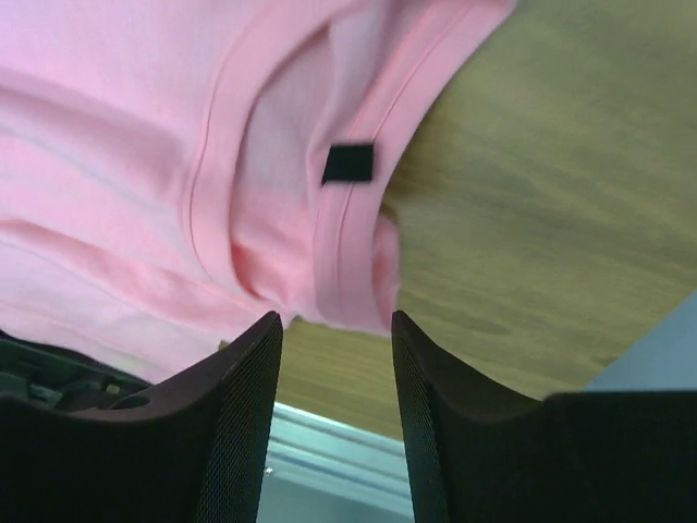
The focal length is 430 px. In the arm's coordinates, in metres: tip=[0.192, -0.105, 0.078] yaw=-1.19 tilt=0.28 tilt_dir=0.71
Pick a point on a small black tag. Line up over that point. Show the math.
Small black tag: pixel (350, 160)
Going straight down, the gripper lands at: (347, 253)
Offset right in the picture: about 0.001 m
Offset up in the picture: about 0.037 m
Picture right, in the arm's axes = (cos(yaw), sin(yaw)) = (cos(-1.19), sin(-1.19)) = (0.372, -0.928)
Picture up, in the arm's axes = (-sin(yaw), cos(yaw)) = (0.928, 0.372)
Move = offset right * picture right + offset up * picture up = 0.001 * (0.372, -0.928) + 0.037 * (0.928, 0.372) = (0.035, 0.013) m
New position = tip + move = (0.192, -0.105) + (0.035, 0.013) = (0.227, -0.092) m
Length of the move = sqrt(0.035^2 + 0.013^2) = 0.037 m
Already lined up (within 0.02 m)? 0.037 >= 0.02, so no
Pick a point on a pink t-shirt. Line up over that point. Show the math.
Pink t-shirt: pixel (170, 128)
Going straight down, the gripper lands at: (347, 253)
Offset right in the picture: about -0.074 m
Offset up in the picture: about 0.048 m
Picture right, in the arm's axes = (cos(yaw), sin(yaw)) = (cos(-1.19), sin(-1.19)) = (0.372, -0.928)
Picture up, in the arm's axes = (-sin(yaw), cos(yaw)) = (0.928, 0.372)
Move = offset right * picture right + offset up * picture up = -0.074 * (0.372, -0.928) + 0.048 * (0.928, 0.372) = (0.017, 0.087) m
New position = tip + move = (0.192, -0.105) + (0.017, 0.087) = (0.209, -0.018) m
Length of the move = sqrt(0.017^2 + 0.087^2) = 0.089 m
Already lined up (within 0.02 m)? 0.089 >= 0.02, so no
